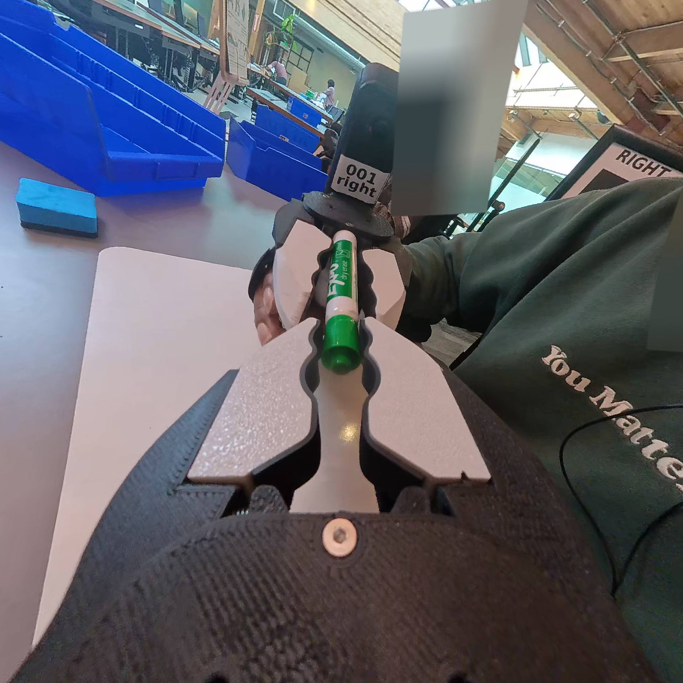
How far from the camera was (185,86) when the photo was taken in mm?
4078

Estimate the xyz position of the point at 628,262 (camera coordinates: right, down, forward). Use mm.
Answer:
(244, -67, 244)

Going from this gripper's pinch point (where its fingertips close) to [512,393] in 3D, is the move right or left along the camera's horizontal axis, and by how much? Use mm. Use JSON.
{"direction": "right", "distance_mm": 161}

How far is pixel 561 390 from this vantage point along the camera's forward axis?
234mm

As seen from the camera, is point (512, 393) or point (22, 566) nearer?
point (22, 566)

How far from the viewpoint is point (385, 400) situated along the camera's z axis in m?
0.083

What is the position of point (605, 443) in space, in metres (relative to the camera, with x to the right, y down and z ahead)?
(0.185, 0.071, 0.200)

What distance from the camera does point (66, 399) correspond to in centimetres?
16.3

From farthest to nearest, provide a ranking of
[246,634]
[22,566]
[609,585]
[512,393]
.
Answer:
[512,393], [609,585], [22,566], [246,634]

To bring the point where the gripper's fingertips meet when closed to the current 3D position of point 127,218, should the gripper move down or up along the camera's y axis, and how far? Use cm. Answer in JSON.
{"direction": "up", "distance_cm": 12.5}

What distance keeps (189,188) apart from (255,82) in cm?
594.6

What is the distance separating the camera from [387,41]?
4712 millimetres

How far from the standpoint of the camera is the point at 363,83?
168mm

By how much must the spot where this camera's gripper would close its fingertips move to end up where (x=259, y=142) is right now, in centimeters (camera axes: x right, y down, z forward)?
(-21.7, -51.8, 61.3)

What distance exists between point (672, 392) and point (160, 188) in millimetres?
553

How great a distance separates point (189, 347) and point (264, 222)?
0.328 meters

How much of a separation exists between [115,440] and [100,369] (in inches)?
2.10

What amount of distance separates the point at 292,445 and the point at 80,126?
1.268ft

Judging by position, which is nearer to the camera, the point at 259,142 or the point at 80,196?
the point at 80,196

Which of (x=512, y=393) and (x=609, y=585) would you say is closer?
(x=609, y=585)

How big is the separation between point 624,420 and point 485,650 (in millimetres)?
235

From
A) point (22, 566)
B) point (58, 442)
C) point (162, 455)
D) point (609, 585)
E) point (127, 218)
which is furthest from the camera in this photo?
point (127, 218)

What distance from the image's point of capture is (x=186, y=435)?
7.2 centimetres

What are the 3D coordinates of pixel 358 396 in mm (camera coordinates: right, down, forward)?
(17, 54, 278)

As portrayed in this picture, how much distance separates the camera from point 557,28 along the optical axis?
3659mm

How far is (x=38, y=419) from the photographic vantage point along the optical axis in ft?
0.494

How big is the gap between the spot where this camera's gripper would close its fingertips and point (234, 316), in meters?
0.170
